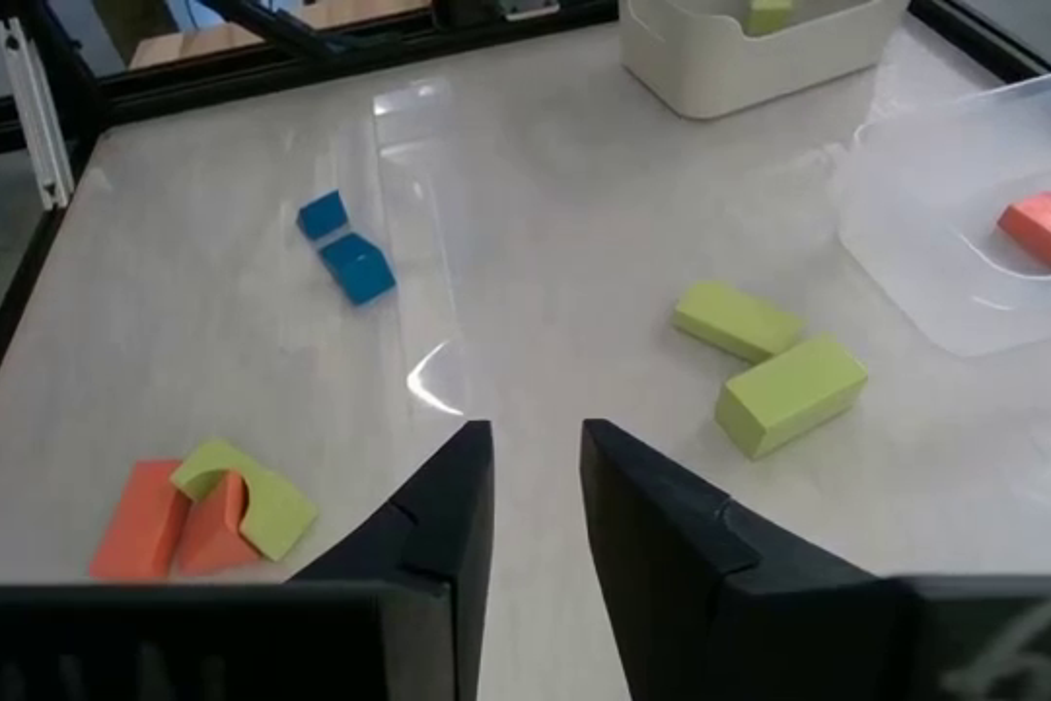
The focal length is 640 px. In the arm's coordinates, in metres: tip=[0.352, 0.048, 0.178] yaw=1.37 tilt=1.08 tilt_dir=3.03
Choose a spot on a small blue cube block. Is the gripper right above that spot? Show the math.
Small blue cube block: pixel (353, 259)
Where the gripper would land: (595, 695)
Error right in the image ≈ -0.124 m
Error up in the image ≈ 0.244 m
Image right, in the arm's axes = (cos(yaw), sin(yaw)) = (cos(1.37), sin(1.37)) = (0.199, 0.980)
Image up, in the arm's axes = (-sin(yaw), cos(yaw)) = (-0.980, 0.199)
Move = error right × image right + error up × image up = -0.124 × (0.199, 0.980) + 0.244 × (-0.980, 0.199) = (-0.264, -0.073) m
New position = tip + move = (0.352, 0.048) + (-0.264, -0.073) = (0.088, -0.025) m
Distance to move = √((-0.264)² + (-0.073)²) = 0.274 m
Lined up (within 0.02 m)? 0.274 ≥ 0.02, so no
